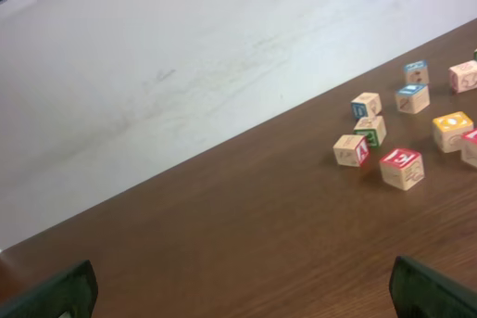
In this wrist-cam shot, is the pale block at (453, 124) on the left or the right side of the fingers? Tell me briefly.
=> Right!
Along the approach axis, how far is the pale block at (453, 124) ahead of the jaws in millimetres? Tell me briefly.
=> About 244 millimetres.
